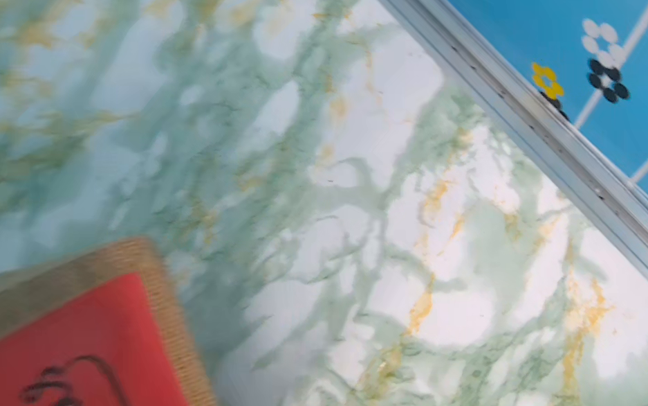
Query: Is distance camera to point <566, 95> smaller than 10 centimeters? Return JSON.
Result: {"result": false}
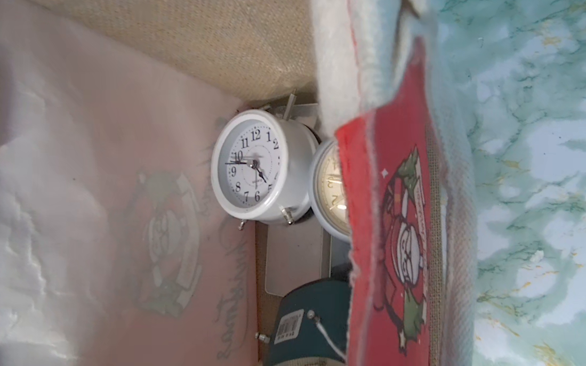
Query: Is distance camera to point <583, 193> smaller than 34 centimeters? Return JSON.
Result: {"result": true}
